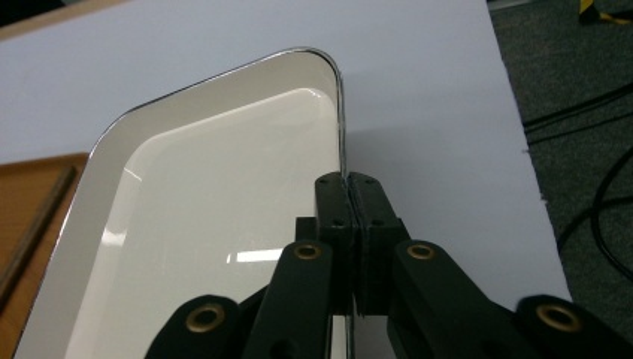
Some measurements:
depth of the dish @ <193, 217> (centimeters)	15.9
farther from lens, pixel <227, 278> or pixel <382, 253>	pixel <227, 278>
estimated depth of pixel <235, 91> (centimeters)	16.8
pixel <491, 100> camera distance (centimeters)	15.8
closer to viewer pixel <400, 238> vs pixel <187, 192>	pixel <400, 238>
